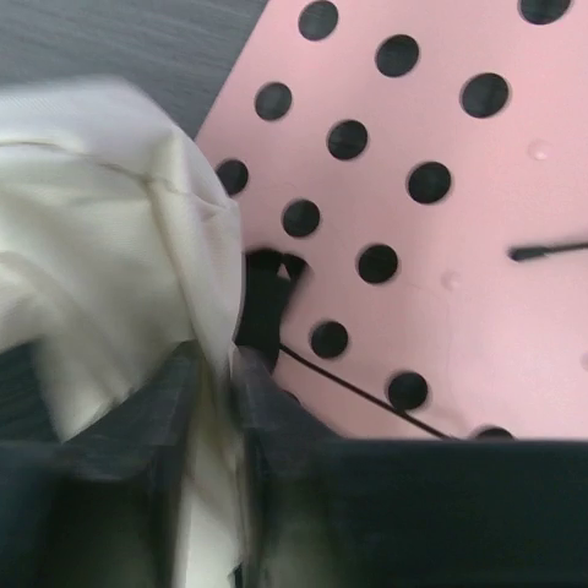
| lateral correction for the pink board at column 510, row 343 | right |
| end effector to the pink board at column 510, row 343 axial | 1.9 inches |
